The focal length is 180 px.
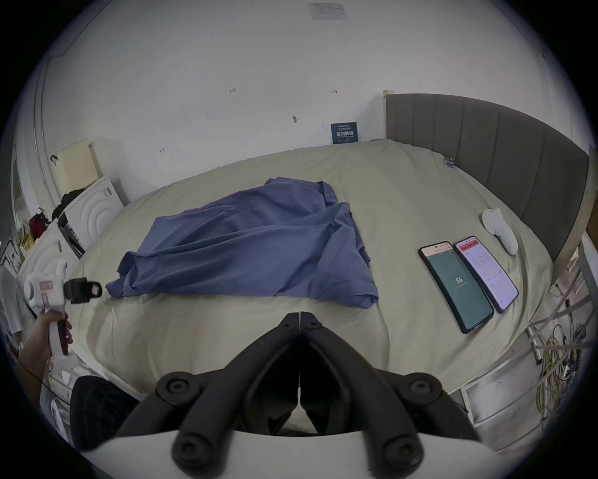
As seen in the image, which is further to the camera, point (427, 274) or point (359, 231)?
point (359, 231)

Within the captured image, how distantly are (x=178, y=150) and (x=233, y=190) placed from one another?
0.867 meters

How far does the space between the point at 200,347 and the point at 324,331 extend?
0.213 meters

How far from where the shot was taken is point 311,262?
0.270 meters

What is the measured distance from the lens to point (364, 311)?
20.8cm

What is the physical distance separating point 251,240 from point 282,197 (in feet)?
0.474

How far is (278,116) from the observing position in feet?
3.029

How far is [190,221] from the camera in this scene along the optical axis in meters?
0.420

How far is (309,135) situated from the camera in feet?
3.333

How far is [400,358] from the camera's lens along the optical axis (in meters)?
0.153

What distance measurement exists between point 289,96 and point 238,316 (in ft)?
3.803

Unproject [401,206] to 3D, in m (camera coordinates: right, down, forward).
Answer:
(0.236, -0.076, 0.360)

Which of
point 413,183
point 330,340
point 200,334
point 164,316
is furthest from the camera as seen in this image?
point 413,183

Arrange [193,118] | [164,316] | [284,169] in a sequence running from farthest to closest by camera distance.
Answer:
[193,118]
[284,169]
[164,316]

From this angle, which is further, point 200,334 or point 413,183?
point 413,183

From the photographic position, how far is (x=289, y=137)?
3.334 feet

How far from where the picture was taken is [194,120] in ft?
2.815

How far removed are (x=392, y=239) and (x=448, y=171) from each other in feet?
1.417

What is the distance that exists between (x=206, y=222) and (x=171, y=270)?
152mm

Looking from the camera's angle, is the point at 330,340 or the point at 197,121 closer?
the point at 330,340

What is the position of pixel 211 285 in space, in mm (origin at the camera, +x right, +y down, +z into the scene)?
(-145, 76, 265)

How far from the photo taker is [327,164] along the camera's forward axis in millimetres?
626

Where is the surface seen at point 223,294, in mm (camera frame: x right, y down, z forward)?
(-122, 89, 261)
